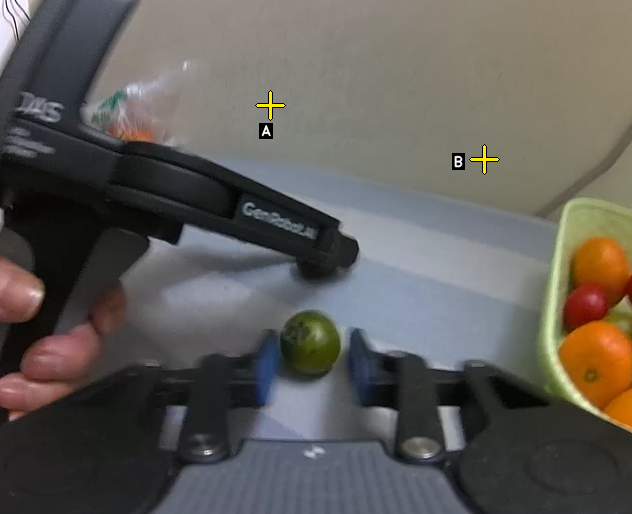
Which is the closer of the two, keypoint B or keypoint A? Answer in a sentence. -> Between keypoint B and keypoint A, the one that comes first in depth is keypoint B.
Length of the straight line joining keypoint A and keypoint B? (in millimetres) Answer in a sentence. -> The actual distance between keypoint A and keypoint B is close to 215 millimeters.
